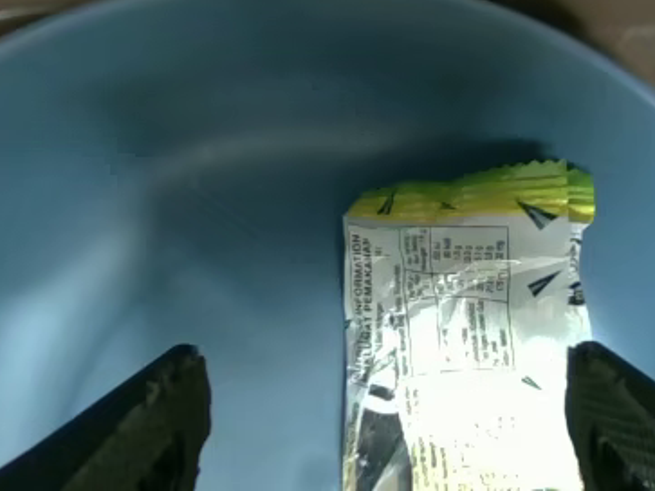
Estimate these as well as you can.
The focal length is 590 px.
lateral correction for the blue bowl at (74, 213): left
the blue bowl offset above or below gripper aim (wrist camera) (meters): 0.01 up
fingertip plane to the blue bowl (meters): 0.03
